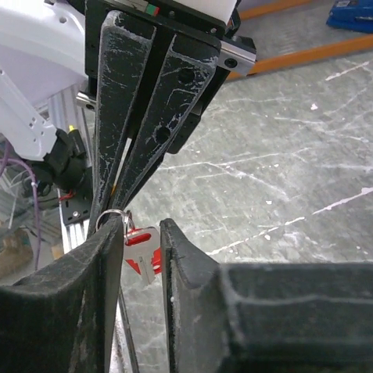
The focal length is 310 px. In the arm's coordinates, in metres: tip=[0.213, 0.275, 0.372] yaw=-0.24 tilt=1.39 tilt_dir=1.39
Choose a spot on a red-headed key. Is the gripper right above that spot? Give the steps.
Red-headed key: pixel (141, 247)
Where the gripper would land: (232, 307)
Offset right in the image: about -0.014 m
Offset up in the image: about -0.005 m, after correcting for the viewing angle (in raw pixels, the point is above the landing spot)
Image right, in the arm's axes = (cos(yaw), sin(yaw)) = (cos(-0.24), sin(-0.24)) = (0.971, -0.238)
Image up, in the arm's axes = (-sin(yaw), cos(yaw)) = (0.238, 0.971)
Move = offset right * image right + offset up * image up = -0.014 * (0.971, -0.238) + (-0.005) * (0.238, 0.971) = (-0.015, -0.002) m
New position = tip + move = (0.213, 0.275) + (-0.015, -0.002) = (0.198, 0.273) m
Distance to move = sqrt((-0.015)^2 + (-0.002)^2) = 0.015 m
Lined up (within 0.02 m)? 0.015 < 0.02, so yes
